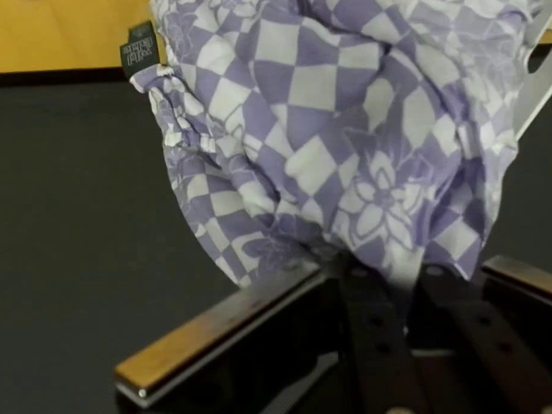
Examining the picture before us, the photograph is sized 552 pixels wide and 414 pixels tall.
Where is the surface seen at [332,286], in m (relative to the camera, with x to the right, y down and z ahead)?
(0.016, 0.022, 0.122)

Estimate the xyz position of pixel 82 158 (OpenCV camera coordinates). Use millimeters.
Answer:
(-237, -60, 557)

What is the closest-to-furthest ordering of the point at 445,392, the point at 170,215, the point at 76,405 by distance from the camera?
the point at 445,392 → the point at 76,405 → the point at 170,215

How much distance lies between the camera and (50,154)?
1.856 feet

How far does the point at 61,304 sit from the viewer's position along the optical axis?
449 mm

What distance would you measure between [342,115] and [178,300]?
13.80 inches

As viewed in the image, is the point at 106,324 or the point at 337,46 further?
the point at 106,324

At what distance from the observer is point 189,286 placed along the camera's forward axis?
0.45 meters

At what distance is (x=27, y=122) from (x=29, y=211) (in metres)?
0.15

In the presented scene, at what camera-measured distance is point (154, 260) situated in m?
0.47

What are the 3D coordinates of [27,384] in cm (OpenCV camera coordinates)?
(-22.2, 16.0, 40.6)

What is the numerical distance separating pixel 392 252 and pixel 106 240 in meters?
0.43

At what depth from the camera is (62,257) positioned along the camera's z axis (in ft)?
1.57

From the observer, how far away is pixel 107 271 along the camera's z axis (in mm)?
465

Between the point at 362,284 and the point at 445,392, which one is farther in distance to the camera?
the point at 362,284

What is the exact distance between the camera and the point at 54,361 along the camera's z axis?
41.6 cm

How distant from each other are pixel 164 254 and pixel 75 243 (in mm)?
102

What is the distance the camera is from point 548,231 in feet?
1.43

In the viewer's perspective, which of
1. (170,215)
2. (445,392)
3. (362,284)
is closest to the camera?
(445,392)

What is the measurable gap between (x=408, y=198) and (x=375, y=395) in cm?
5.8

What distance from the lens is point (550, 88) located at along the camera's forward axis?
0.45 metres

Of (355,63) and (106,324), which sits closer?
(355,63)

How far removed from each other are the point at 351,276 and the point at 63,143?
544 millimetres
